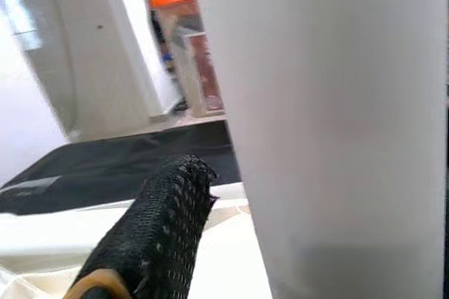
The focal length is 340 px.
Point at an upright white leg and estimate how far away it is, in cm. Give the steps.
Location: (334, 145)
Edges: (237, 155), (446, 155)
Span in the image = 446 − 237 = 209 px
Physical span ≈ 3.6 cm
Depth = focal length × physical span / span in the image = 340 × 3.6 / 209 = 5.9 cm
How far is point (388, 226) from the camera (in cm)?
5.6
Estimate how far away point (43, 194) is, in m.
0.610
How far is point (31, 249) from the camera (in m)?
0.380
